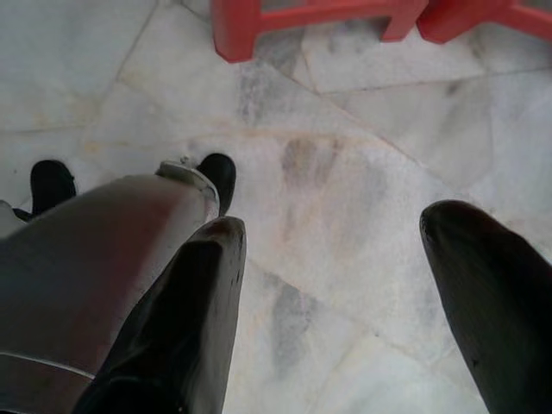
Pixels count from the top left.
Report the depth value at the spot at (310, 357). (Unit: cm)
70.7 cm
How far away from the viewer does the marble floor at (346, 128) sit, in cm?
63.9 cm
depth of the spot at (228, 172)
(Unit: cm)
62.2 cm
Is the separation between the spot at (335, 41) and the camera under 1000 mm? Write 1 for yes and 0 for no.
1
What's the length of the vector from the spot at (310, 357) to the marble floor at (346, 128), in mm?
457 mm
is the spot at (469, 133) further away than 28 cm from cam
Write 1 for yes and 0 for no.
1
